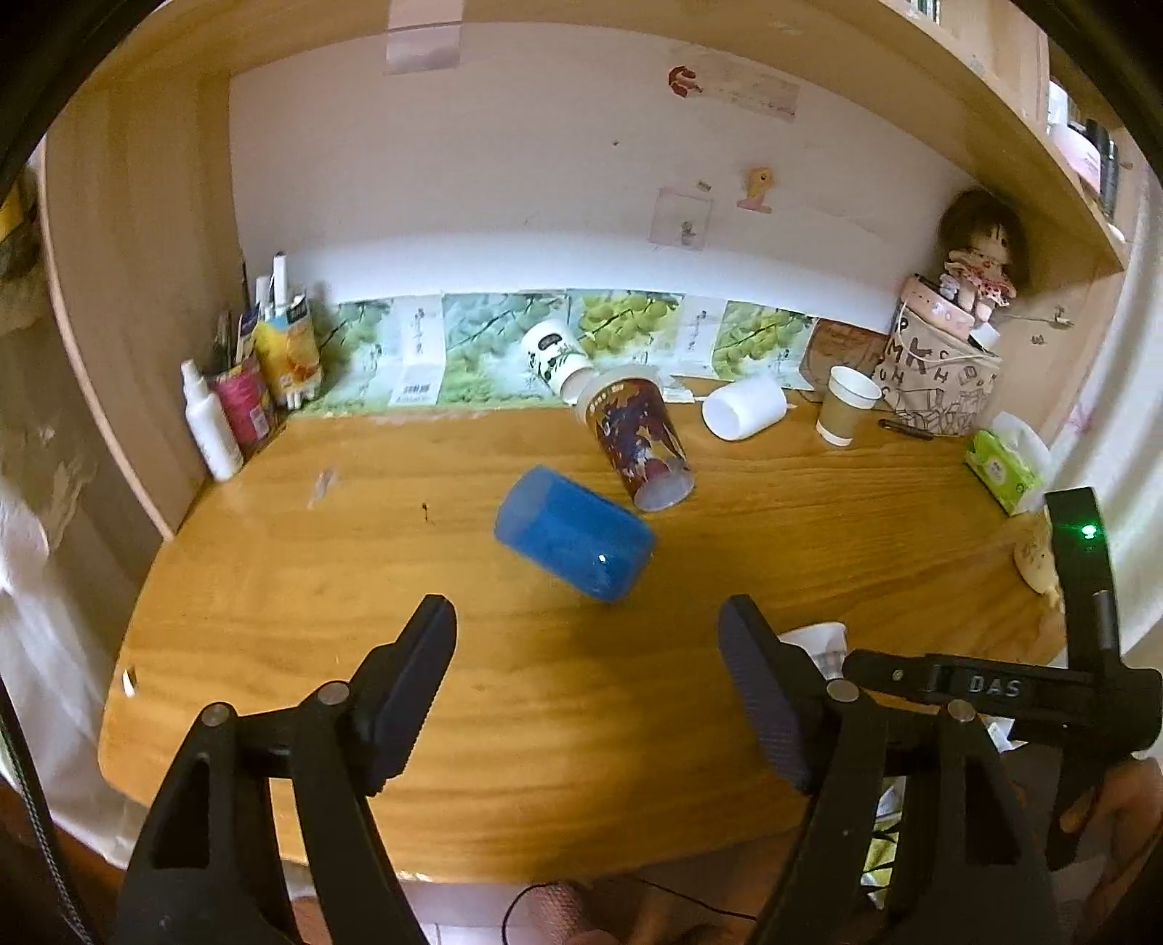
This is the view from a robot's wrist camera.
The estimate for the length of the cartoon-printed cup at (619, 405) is 5 in.
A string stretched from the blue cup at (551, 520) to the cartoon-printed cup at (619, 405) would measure 5 in.
